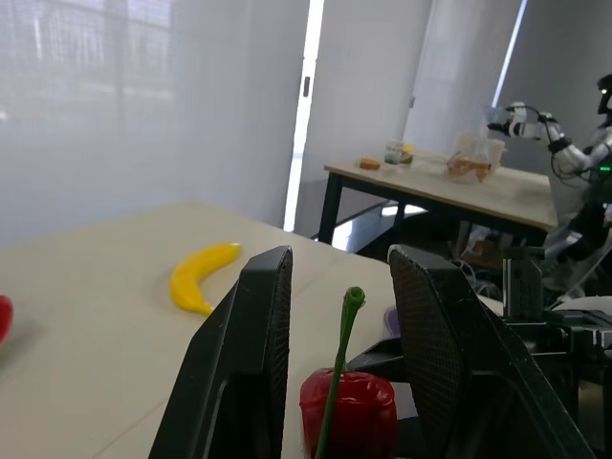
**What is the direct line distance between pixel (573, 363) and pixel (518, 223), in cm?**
Close to 114.3 centimetres.

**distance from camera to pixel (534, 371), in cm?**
Its depth is about 6.0 centimetres.

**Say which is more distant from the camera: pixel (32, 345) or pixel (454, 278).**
That's pixel (32, 345).

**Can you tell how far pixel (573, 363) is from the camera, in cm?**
12.3 centimetres from the camera.

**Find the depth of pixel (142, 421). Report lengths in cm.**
Its depth is about 30.4 centimetres.

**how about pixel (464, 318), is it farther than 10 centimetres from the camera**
No.

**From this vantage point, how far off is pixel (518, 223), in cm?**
112.5 centimetres, roughly.

